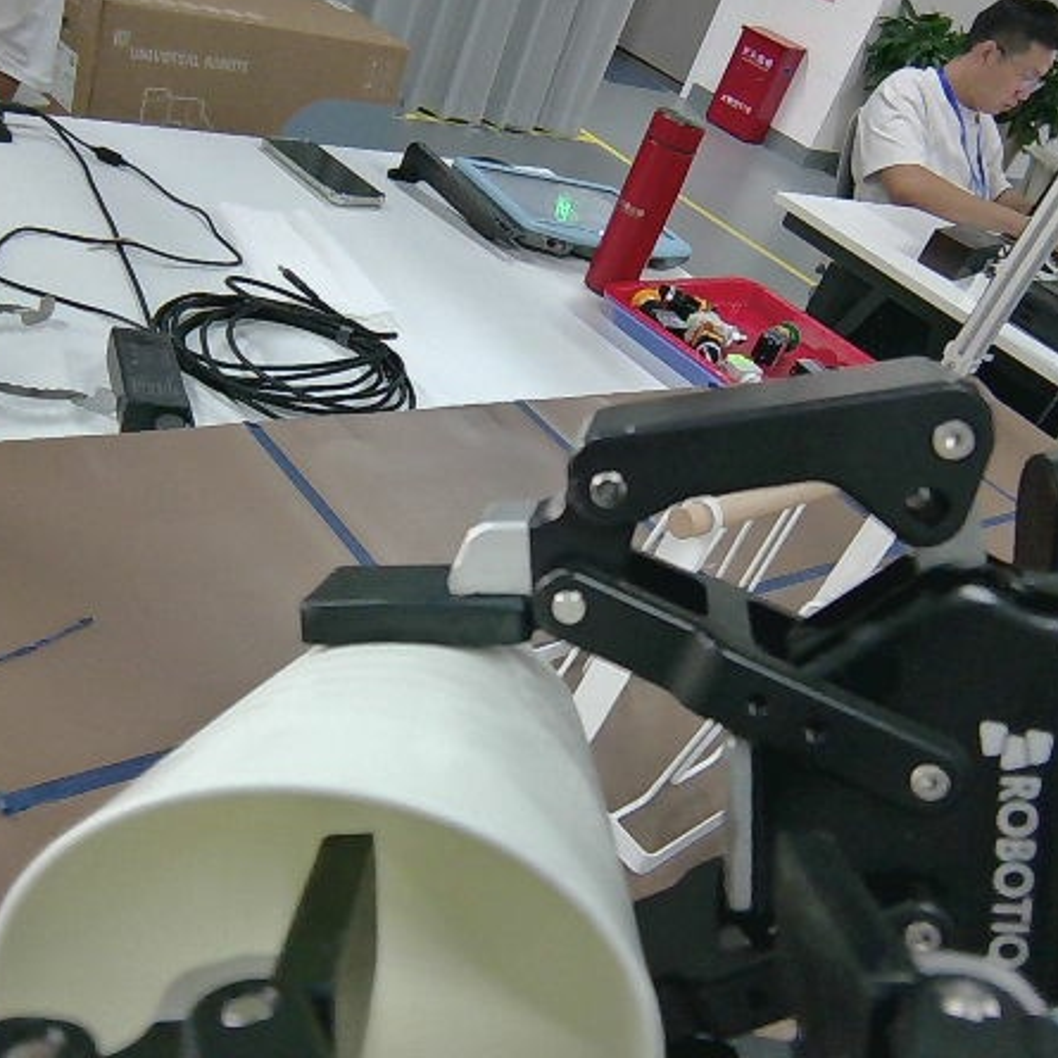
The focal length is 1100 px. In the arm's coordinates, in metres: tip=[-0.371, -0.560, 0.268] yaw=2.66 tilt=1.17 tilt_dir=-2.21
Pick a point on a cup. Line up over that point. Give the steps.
Cup: pixel (441, 750)
Spot straight below the gripper: (593, 887)
Error right in the image ≈ -0.031 m
Error up in the image ≈ -0.006 m (as if seen from straight overhead; perspective puts the point's pixel above the landing spot)
Image right, in the arm's axes = (cos(yaw), sin(yaw)) = (cos(2.66), sin(2.66)) = (-0.886, 0.463)
Image up, in the arm's axes = (-sin(yaw), cos(yaw)) = (-0.463, -0.886)
Move = error right · image right + error up · image up = -0.031 · (-0.886, 0.463) + (-0.006) · (-0.463, -0.886) = (0.030, -0.009) m
Target = tip + move = (-0.371, -0.560) + (0.030, -0.009) = (-0.341, -0.569) m
Distance to move = √(0.030² + (-0.009)²) = 0.031 m
Already lined up (within 0.02 m)? 0.031 ≥ 0.02, so no
